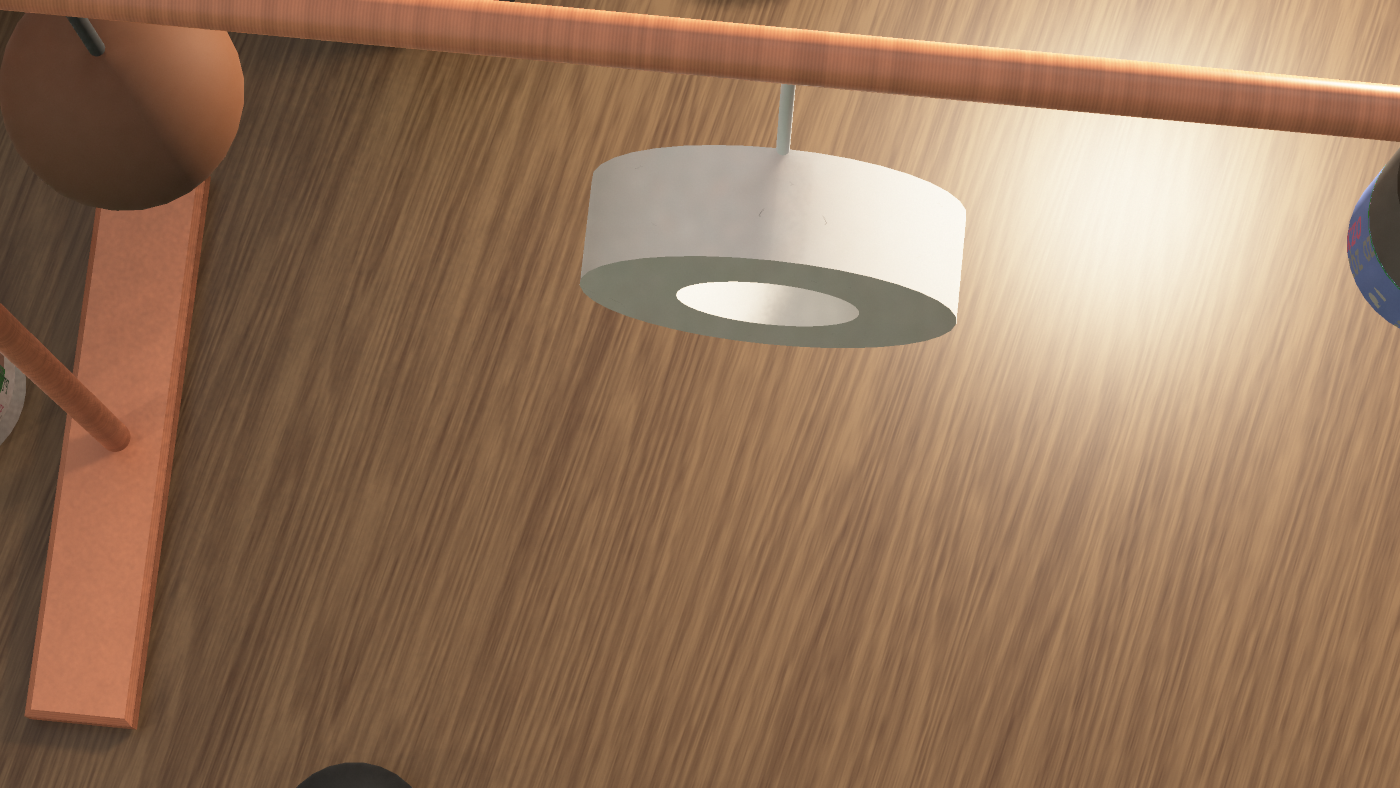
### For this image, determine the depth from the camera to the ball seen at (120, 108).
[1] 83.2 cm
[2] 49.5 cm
2

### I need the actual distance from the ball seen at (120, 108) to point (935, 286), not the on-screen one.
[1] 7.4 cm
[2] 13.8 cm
2

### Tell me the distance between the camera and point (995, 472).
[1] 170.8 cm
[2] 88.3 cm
2

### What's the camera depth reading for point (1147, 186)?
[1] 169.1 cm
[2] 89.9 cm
2

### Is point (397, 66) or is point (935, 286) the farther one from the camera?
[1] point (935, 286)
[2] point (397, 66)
2

